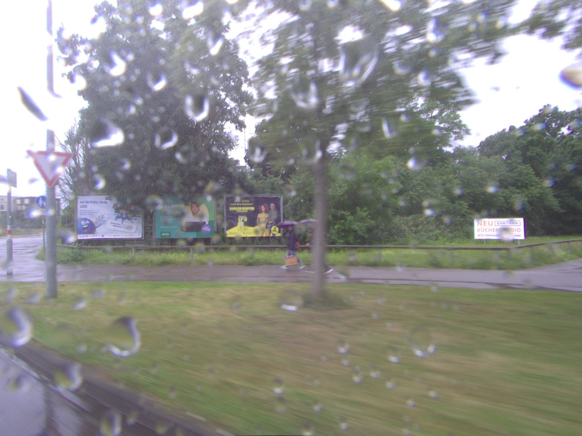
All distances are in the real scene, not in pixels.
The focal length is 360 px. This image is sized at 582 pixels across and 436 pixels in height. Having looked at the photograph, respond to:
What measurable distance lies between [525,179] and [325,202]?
3856cm

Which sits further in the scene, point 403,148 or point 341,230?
point 403,148

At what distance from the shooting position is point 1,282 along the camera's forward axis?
9471 millimetres

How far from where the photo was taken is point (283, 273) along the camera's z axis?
12.2 m

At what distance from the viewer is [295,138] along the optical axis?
6.28 m

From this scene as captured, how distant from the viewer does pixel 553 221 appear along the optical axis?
4376 centimetres

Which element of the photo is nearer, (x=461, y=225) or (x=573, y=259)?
(x=573, y=259)

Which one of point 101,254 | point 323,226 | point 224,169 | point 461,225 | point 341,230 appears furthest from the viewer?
point 461,225

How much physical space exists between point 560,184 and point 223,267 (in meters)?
48.5

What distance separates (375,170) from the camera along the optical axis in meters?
21.4

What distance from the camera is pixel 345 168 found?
2411 centimetres

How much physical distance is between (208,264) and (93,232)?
1047cm

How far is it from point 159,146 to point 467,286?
1634cm

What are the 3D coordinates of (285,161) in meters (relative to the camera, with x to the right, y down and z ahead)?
(-0.12, -1.13, 7.41)

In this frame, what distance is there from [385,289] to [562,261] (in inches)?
444

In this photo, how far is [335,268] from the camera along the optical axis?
13375mm

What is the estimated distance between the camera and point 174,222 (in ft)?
71.2

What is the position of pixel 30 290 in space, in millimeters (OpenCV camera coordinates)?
(-6329, 1681, 8322)

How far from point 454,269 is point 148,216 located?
18.3 m

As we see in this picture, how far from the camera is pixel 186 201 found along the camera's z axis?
2023 cm

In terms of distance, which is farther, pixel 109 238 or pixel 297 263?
pixel 109 238

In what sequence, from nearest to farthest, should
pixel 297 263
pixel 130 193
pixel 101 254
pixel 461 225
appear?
pixel 297 263 < pixel 101 254 < pixel 130 193 < pixel 461 225

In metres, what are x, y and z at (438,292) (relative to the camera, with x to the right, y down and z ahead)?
(3.41, 1.67, 8.42)
